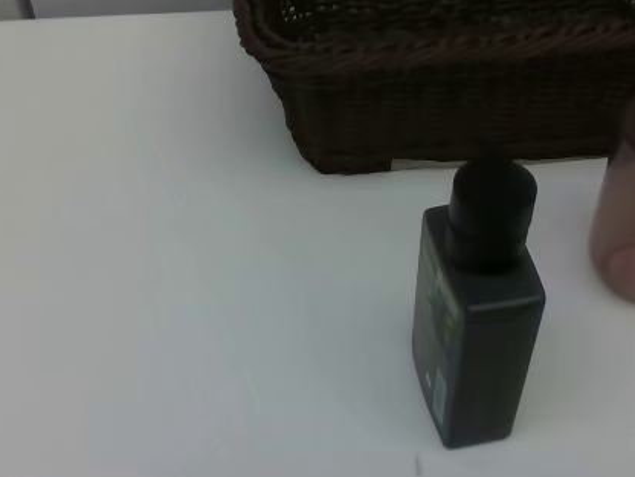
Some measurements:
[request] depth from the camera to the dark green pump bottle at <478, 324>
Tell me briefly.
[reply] Roughly 35.8 cm.
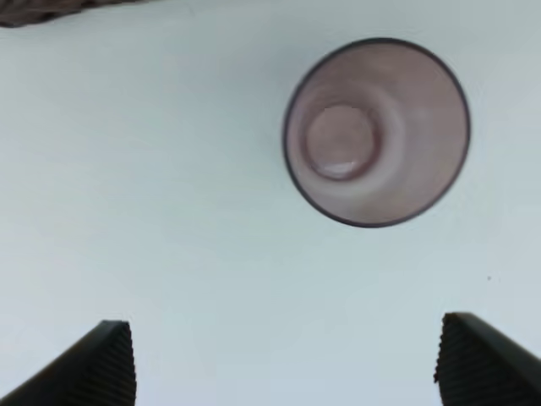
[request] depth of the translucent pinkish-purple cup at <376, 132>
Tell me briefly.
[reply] Roughly 28.1 cm.
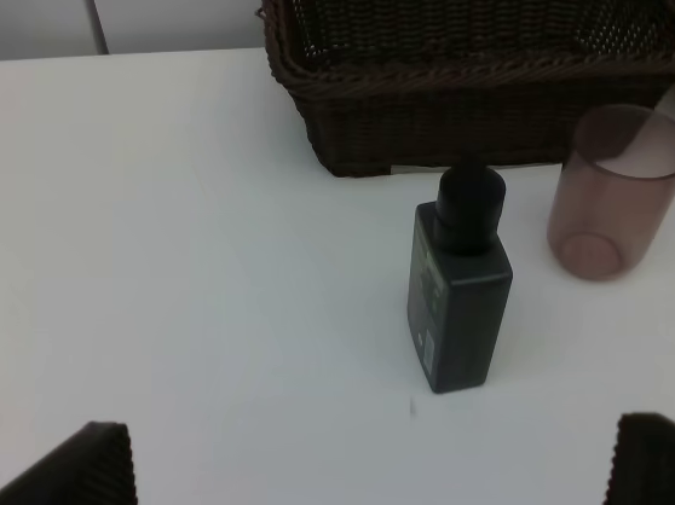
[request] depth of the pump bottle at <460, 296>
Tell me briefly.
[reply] Roughly 36.0 cm.
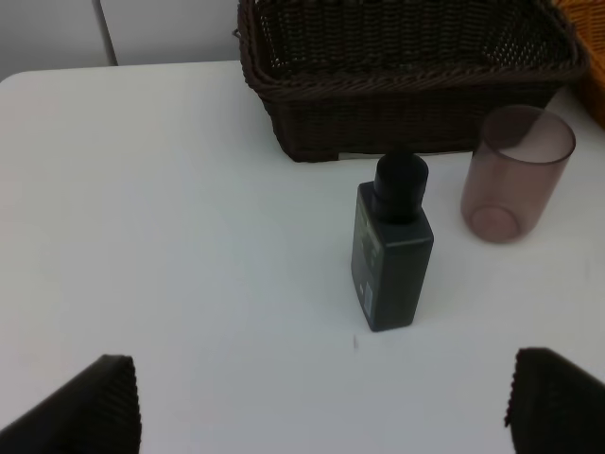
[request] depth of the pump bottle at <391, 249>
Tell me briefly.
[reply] Roughly 35.6 cm.
